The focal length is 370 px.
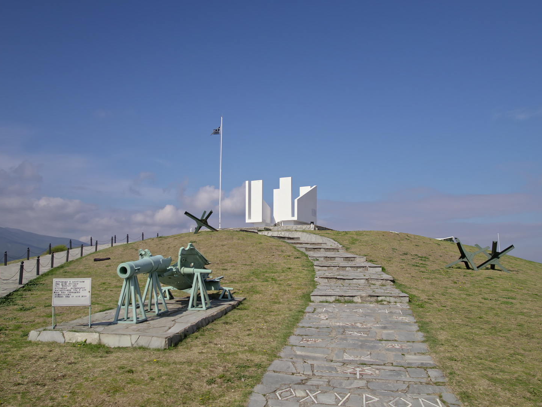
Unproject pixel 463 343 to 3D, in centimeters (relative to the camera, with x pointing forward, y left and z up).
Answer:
(632, -320, -233)

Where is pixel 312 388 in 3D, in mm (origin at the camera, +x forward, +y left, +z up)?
(4399, -483, -2173)

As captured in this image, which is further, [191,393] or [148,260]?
[148,260]

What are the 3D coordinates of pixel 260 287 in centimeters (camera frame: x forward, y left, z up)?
(1124, 32, -255)

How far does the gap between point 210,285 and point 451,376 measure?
615cm

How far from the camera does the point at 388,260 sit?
15.1 metres

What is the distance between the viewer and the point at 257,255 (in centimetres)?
1562

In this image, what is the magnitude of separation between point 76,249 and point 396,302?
21830 mm

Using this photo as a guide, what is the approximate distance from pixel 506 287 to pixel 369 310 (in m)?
6.18

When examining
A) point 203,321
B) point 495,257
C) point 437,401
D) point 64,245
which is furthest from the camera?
point 64,245

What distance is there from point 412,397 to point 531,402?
1.30 m

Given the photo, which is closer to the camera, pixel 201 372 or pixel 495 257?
pixel 201 372

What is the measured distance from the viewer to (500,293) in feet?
36.5

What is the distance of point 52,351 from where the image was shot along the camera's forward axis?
5477mm

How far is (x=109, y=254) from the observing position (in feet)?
61.9

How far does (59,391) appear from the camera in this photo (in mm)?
4110

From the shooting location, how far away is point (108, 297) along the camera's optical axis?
10.5 meters

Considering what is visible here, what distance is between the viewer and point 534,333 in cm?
709

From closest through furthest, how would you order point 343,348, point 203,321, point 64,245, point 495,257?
point 343,348
point 203,321
point 495,257
point 64,245

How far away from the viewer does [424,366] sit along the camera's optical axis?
5.23m

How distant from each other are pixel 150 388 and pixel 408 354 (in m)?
3.77

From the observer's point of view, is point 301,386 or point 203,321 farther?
point 203,321

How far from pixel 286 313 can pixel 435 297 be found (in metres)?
4.43
